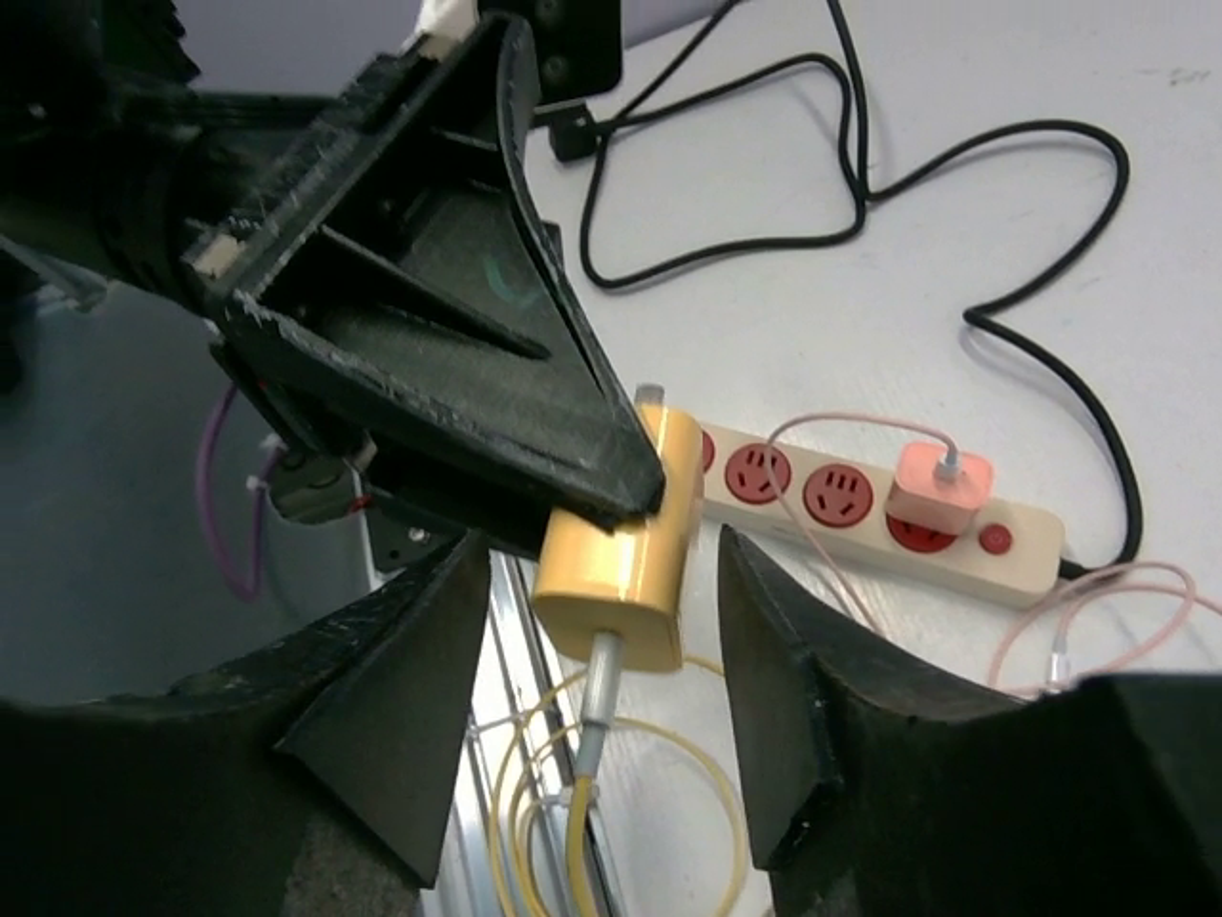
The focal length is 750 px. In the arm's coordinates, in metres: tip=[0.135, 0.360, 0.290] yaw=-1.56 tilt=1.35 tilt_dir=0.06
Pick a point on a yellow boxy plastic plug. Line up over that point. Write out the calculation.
Yellow boxy plastic plug: at (600, 581)
Where the gripper would land: (599, 548)
Error right in the image ≈ 0.004 m
Error up in the image ≈ -0.011 m
Image right, in the arm's axes = (cos(yaw), sin(yaw)) = (cos(-1.56), sin(-1.56)) = (0.011, -1.000)
Image up, in the arm's axes = (-sin(yaw), cos(yaw)) = (1.000, 0.011)
Move = error right × image right + error up × image up = 0.004 × (0.011, -1.000) + (-0.011) × (1.000, 0.011) = (-0.011, -0.004) m
Target = tip + move = (0.135, 0.360) + (-0.011, -0.004) = (0.124, 0.356) m
Distance to move = √((-0.011)² + (-0.004)²) = 0.012 m
Already lined up (within 0.02 m)? 0.012 < 0.02, so yes
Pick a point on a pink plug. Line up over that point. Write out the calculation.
Pink plug: at (940, 491)
Where the gripper would land: (599, 548)
Error right in the image ≈ 0.107 m
Error up in the image ≈ 0.093 m
Image right, in the arm's axes = (cos(yaw), sin(yaw)) = (cos(-1.56), sin(-1.56)) = (0.011, -1.000)
Image up, in the arm's axes = (-sin(yaw), cos(yaw)) = (1.000, 0.011)
Move = error right × image right + error up × image up = 0.107 × (0.011, -1.000) + 0.093 × (1.000, 0.011) = (0.094, -0.106) m
Target = tip + move = (0.135, 0.360) + (0.094, -0.106) = (0.229, 0.254) m
Distance to move = √(0.094² + (-0.106)²) = 0.142 m
Already lined up (within 0.02 m)? 0.142 ≥ 0.02, so no
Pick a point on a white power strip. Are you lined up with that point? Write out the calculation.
White power strip: at (1003, 562)
Where the gripper would land: (599, 548)
Error right in the image ≈ 0.140 m
Error up in the image ≈ 0.071 m
Image right, in the arm's axes = (cos(yaw), sin(yaw)) = (cos(-1.56), sin(-1.56)) = (0.011, -1.000)
Image up, in the arm's axes = (-sin(yaw), cos(yaw)) = (1.000, 0.011)
Move = error right × image right + error up × image up = 0.140 × (0.011, -1.000) + 0.071 × (1.000, 0.011) = (0.073, -0.139) m
Target = tip + move = (0.135, 0.360) + (0.073, -0.139) = (0.208, 0.221) m
Distance to move = √(0.073² + (-0.139)²) = 0.157 m
Lined up (within 0.02 m)? 0.157 ≥ 0.02, so no
